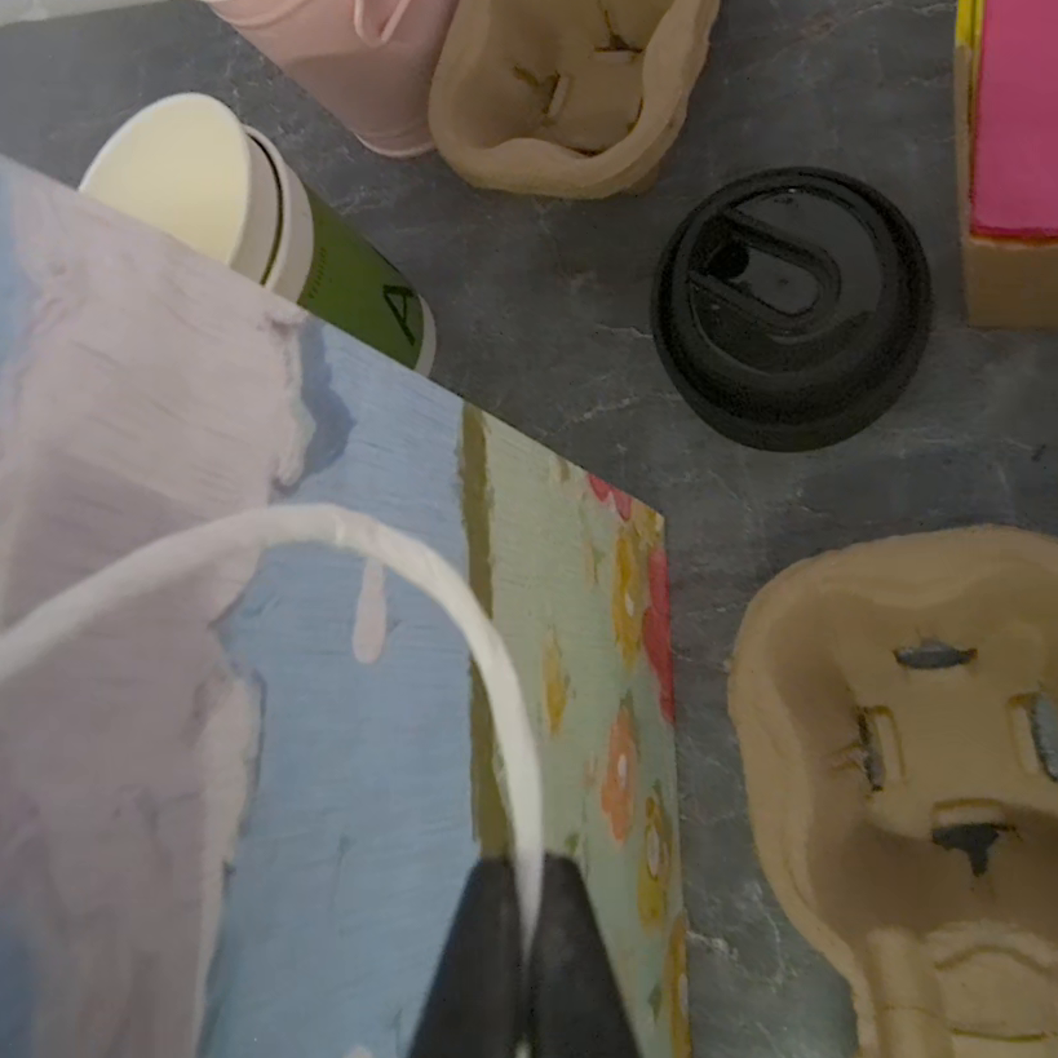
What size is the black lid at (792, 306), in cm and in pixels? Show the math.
Real span ≈ 8.4 cm
Edges: (704, 203), (882, 411)
Span in pixels = √((882 − 704)² + (411 − 203)²) = 274 px
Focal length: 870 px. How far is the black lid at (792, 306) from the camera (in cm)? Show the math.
Distance from the camera = focal length × real span ÷ span in pixels = 870 × 8.4 ÷ 274 = 26.7 cm
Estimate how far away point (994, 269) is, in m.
0.245
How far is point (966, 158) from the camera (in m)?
0.240
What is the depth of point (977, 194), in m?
0.240
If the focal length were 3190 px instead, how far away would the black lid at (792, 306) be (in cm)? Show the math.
Distance from the camera = focal length × real span ÷ span in pixels = 3190 × 8.4 ÷ 274 = 97.8 cm
